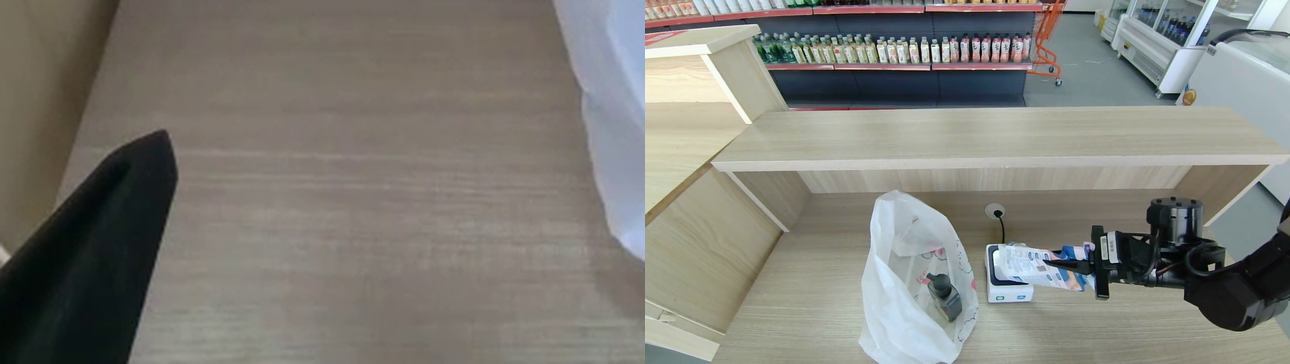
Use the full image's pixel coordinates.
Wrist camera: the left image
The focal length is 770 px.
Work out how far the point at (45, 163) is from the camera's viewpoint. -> The estimated depth of the point at (45, 163) from the camera is 0.494m.
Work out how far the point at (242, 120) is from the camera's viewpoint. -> The estimated depth of the point at (242, 120) from the camera is 0.461m.
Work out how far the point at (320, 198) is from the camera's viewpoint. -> The estimated depth of the point at (320, 198) from the camera is 0.427m.
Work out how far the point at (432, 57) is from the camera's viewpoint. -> The estimated depth of the point at (432, 57) from the camera is 0.480m.
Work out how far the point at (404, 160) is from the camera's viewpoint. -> The estimated depth of the point at (404, 160) from the camera is 0.437m.
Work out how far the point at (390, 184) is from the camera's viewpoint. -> The estimated depth of the point at (390, 184) from the camera is 0.429m.
